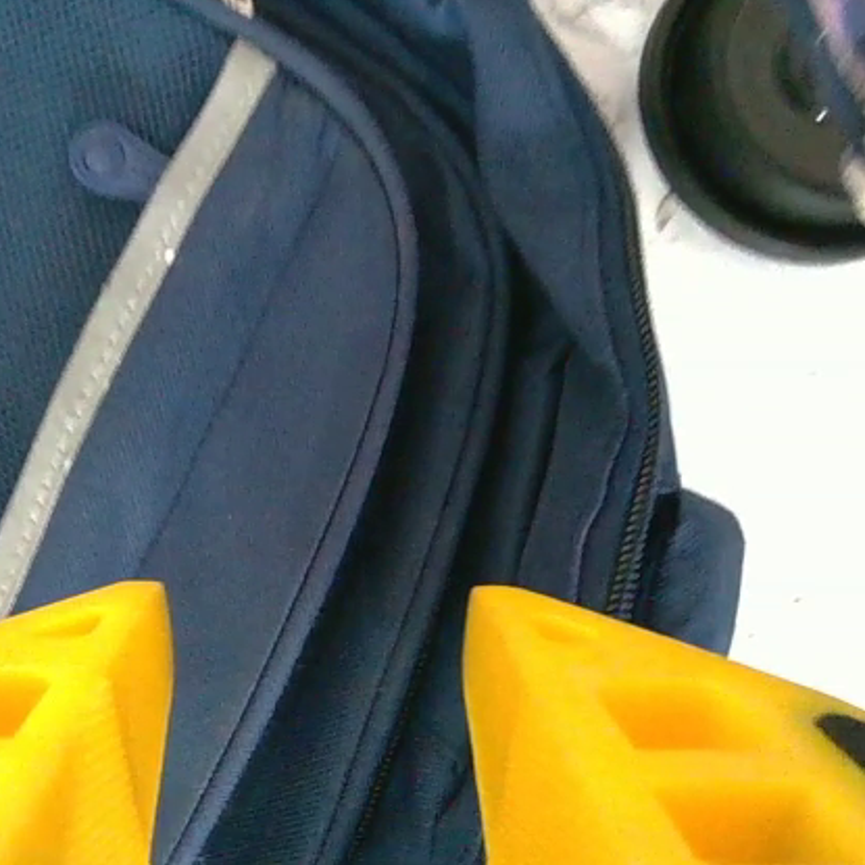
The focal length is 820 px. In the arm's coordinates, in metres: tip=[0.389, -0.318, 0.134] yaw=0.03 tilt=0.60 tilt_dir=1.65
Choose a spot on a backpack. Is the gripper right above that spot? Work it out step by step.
Backpack: at (117, 230)
Where the gripper would land: (329, 565)
Offset right in the picture ≈ -0.040 m
Offset up in the picture ≈ 0.060 m
Picture right, in the arm's axes = (cos(yaw), sin(yaw)) = (cos(0.03), sin(0.03)) = (1.000, 0.030)
Picture up, in the arm's axes = (-sin(yaw), cos(yaw)) = (-0.030, 1.000)
Move = offset right × picture right + offset up × picture up = -0.040 × (1.000, 0.030) + 0.060 × (-0.030, 1.000) = (-0.042, 0.059) m
New position = tip + move = (0.389, -0.318) + (-0.042, 0.059) = (0.347, -0.259) m
Distance to move = √((-0.042)² + 0.059²) = 0.072 m
Lined up (within 0.02 m)? 0.072 ≥ 0.02, so no
